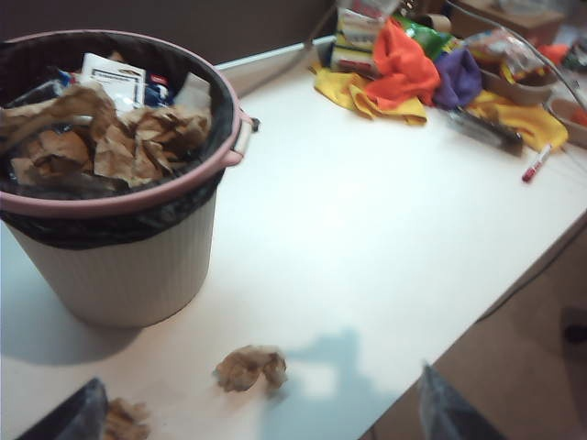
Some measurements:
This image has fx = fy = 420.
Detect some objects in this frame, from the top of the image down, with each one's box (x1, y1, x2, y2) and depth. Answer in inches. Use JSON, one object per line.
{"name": "cardboard box", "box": [450, 0, 565, 45], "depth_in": 41.8}
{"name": "green snack bag", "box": [393, 15, 456, 60], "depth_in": 36.4}
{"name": "orange cloth", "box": [365, 18, 440, 109], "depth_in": 34.7}
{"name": "trash bin", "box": [0, 30, 252, 327], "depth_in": 14.9}
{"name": "black plastic package", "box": [0, 31, 236, 249], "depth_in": 16.0}
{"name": "orange cloth", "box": [537, 44, 570, 65], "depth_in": 41.1}
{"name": "purple cloth", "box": [433, 49, 482, 110], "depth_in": 36.0}
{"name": "yellow cloth", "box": [315, 68, 426, 125], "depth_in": 35.2}
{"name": "crumpled brown paper", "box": [0, 82, 211, 187], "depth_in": 13.1}
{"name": "yellow cloth", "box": [468, 91, 568, 151], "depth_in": 34.7}
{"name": "red marker", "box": [522, 144, 552, 182], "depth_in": 33.9}
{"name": "crumpled brown paper", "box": [215, 345, 287, 391], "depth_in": 18.5}

